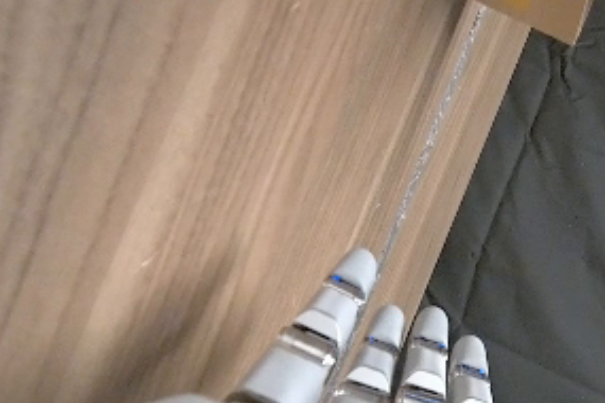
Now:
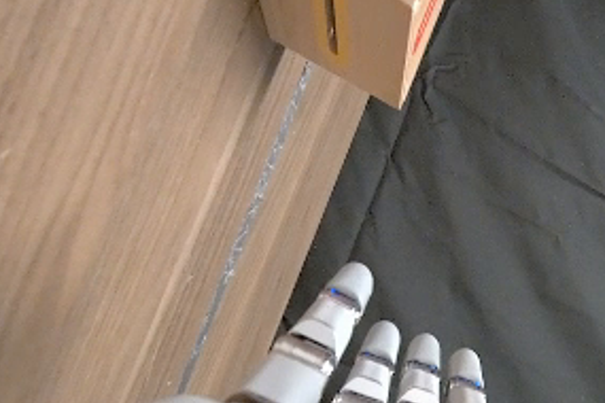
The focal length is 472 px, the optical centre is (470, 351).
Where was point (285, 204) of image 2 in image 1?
[443, 165]
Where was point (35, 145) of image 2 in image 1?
[313, 12]
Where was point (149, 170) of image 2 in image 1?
[370, 77]
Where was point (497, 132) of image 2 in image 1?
out of view
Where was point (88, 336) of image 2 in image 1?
[313, 229]
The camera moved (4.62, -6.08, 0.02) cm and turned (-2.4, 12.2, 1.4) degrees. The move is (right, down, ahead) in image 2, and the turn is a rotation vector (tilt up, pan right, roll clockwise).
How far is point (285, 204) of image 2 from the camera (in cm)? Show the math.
In image 1: (443, 165)
Lens distortion: small, but non-square pixels can throw off triangulation
Estimated depth ≈ 45.0 cm
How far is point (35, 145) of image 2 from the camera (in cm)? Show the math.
In image 1: (313, 12)
Lens distortion: small, but non-square pixels can throw off triangulation
Estimated depth ≈ 15.7 cm
